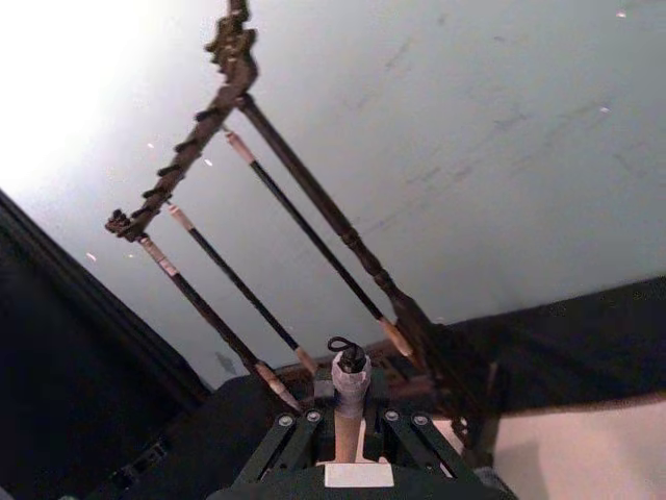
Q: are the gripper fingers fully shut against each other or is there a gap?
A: Not fully shut, there's a gap
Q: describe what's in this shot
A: A dark carved rack with several long thin brush-like sticks hanging from it stands against a pale wall, with a black gripper and a pale stick in the foreground.
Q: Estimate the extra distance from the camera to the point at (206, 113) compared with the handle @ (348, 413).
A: 0.132m
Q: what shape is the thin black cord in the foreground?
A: A small loop
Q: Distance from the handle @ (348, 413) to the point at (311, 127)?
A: 0.356m
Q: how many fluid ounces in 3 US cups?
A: 3 US cups is 24 US fluid ounces.
